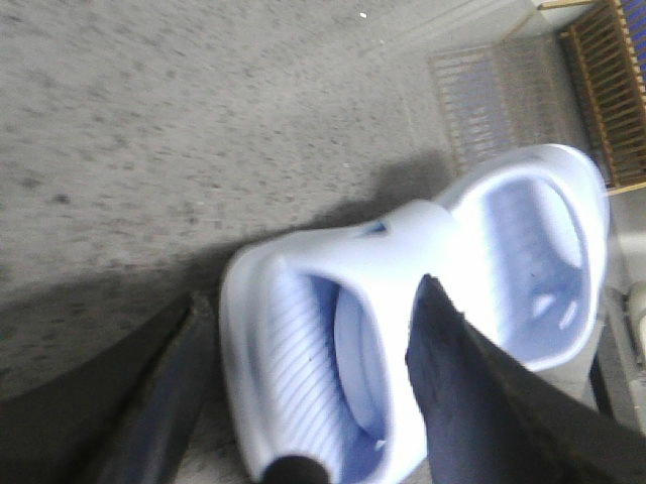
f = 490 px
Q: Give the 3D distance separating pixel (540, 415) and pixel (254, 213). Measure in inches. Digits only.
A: 5.5
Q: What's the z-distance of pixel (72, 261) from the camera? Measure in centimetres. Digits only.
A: 13.2
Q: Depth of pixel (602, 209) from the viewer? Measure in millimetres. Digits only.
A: 268
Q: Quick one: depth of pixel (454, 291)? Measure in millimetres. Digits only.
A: 182
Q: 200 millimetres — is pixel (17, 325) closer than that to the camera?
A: yes
